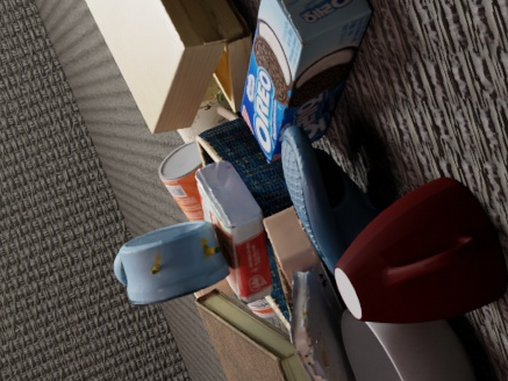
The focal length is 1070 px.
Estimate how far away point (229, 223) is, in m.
0.915
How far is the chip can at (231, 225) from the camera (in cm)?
115.4
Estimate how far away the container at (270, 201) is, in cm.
101.4
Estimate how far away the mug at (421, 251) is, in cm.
66.4
